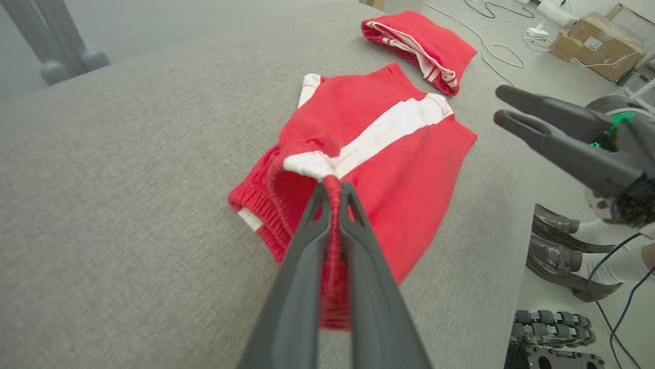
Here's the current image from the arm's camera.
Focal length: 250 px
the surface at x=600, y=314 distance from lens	61.0 centimetres
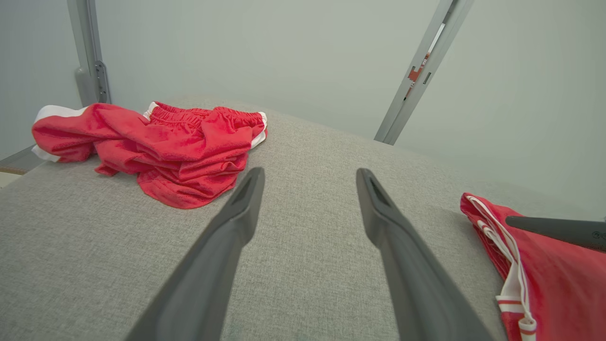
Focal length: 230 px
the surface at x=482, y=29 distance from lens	59.8 centimetres
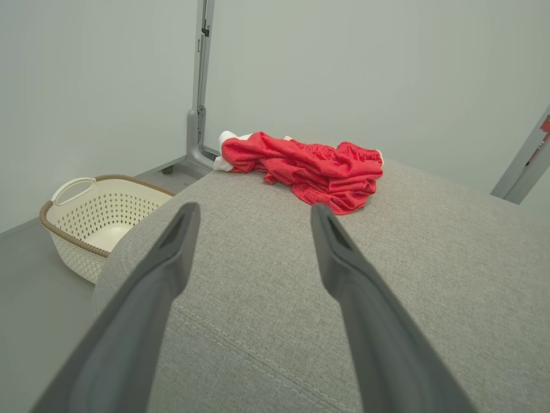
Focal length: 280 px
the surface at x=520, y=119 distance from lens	70.9 centimetres
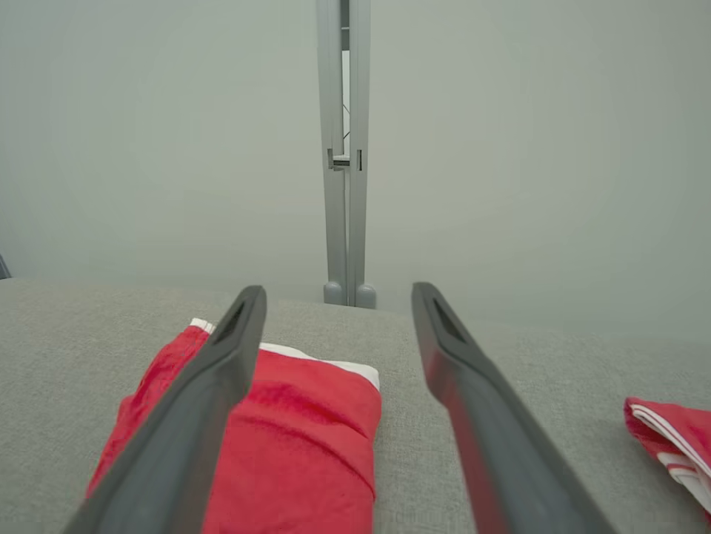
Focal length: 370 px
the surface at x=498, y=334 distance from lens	39.5 centimetres
